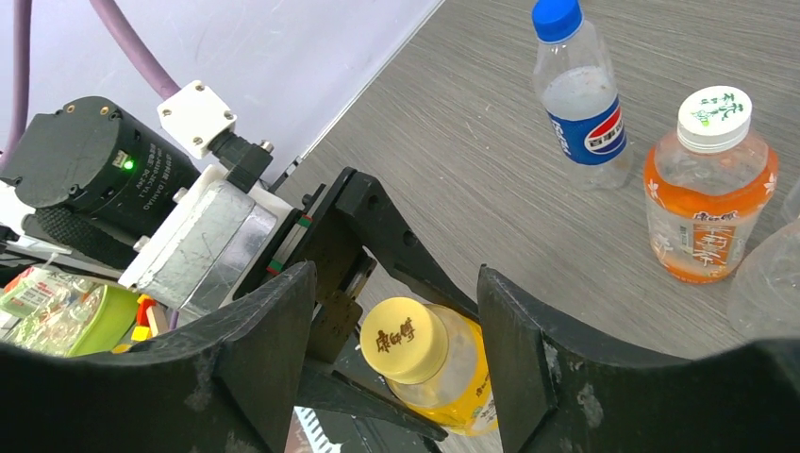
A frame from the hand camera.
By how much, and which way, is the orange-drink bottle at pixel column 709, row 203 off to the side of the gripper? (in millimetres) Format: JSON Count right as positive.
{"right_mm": 182}
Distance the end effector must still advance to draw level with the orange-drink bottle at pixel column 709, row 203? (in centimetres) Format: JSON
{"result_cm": 7.9}
